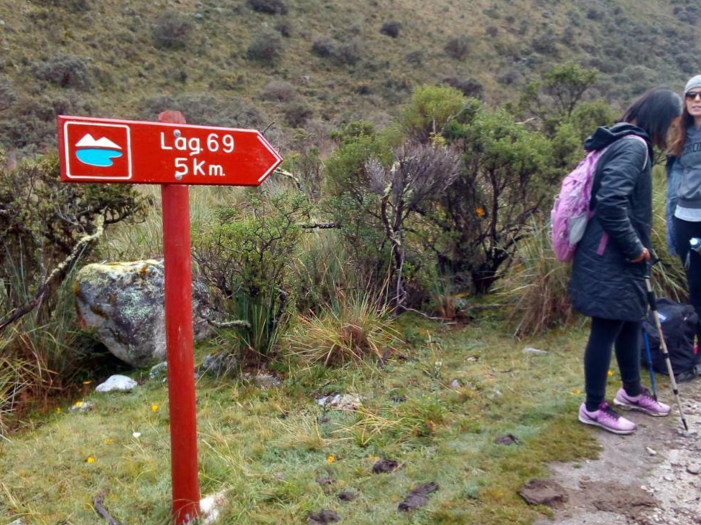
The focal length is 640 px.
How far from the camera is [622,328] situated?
363 centimetres

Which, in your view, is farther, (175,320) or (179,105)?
(179,105)

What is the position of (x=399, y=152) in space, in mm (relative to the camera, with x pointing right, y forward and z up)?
(428, 5601, 957)

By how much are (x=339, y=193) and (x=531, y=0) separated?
126 feet

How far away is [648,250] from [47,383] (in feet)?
14.6

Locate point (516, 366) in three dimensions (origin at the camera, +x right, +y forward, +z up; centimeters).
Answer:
(122, 467, -77)

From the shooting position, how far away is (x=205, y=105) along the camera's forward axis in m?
22.8

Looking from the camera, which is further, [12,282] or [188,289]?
[12,282]

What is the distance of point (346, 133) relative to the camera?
9116 millimetres

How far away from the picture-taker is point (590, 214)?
3442 mm

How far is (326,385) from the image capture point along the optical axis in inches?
180

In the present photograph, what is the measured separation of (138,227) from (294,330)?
2.78m

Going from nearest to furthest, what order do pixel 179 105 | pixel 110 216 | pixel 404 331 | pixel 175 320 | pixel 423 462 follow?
1. pixel 175 320
2. pixel 423 462
3. pixel 404 331
4. pixel 110 216
5. pixel 179 105

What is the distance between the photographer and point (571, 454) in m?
3.39

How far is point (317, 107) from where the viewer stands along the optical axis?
25719 mm

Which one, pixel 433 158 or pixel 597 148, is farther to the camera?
pixel 433 158

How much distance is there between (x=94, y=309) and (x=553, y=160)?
169 inches

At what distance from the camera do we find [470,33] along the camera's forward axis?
3481 cm

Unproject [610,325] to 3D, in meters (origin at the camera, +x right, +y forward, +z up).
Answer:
(1.42, 3.47, -0.35)

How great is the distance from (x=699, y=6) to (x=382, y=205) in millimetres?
46046

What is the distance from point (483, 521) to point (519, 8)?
132 feet

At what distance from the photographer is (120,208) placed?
635 cm

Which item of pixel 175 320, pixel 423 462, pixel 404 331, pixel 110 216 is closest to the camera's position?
pixel 175 320
